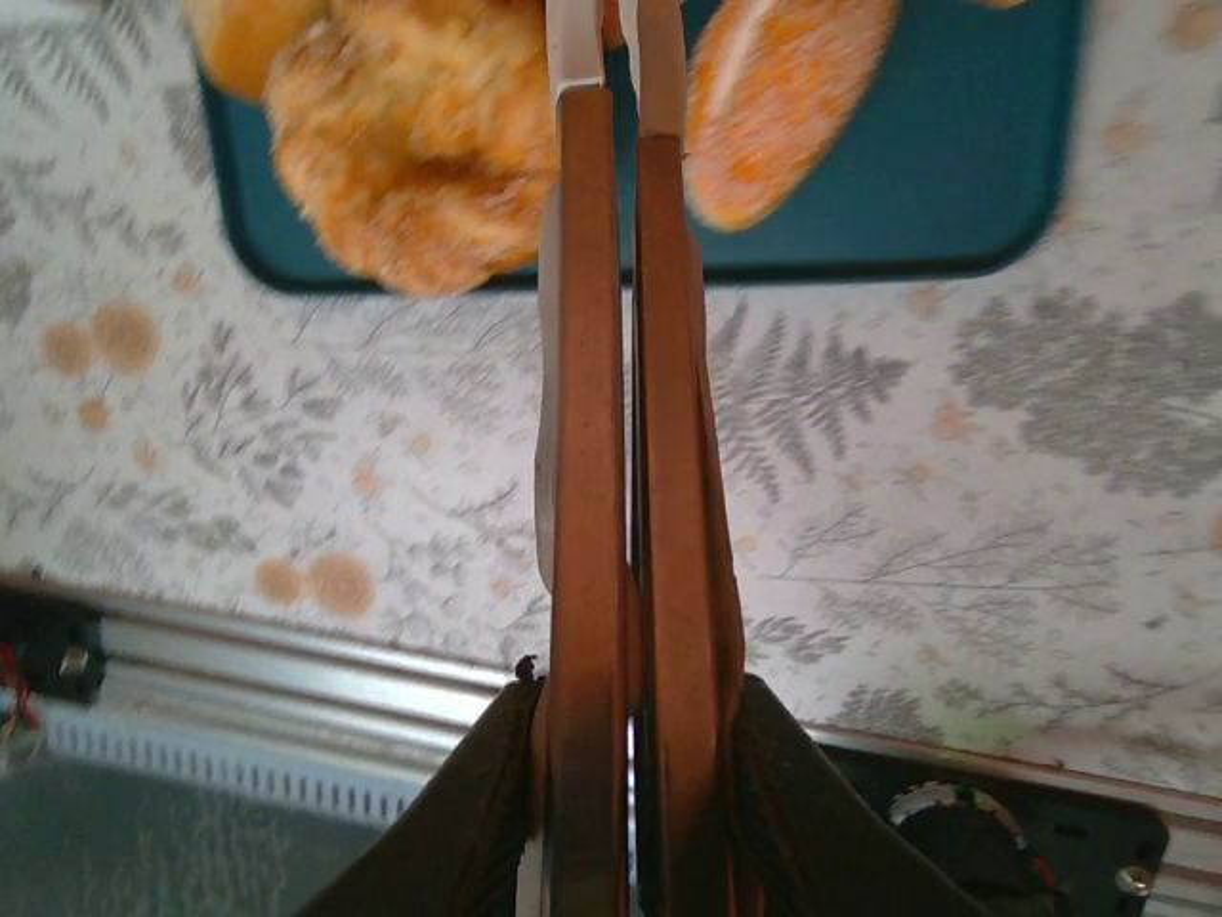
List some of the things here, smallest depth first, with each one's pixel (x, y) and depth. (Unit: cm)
1. orange bread-shaped toy: [774, 85], 26.1 cm
2. orange bread-shaped toy: [417, 142], 28.4 cm
3. dark teal tray: [953, 159], 30.6 cm

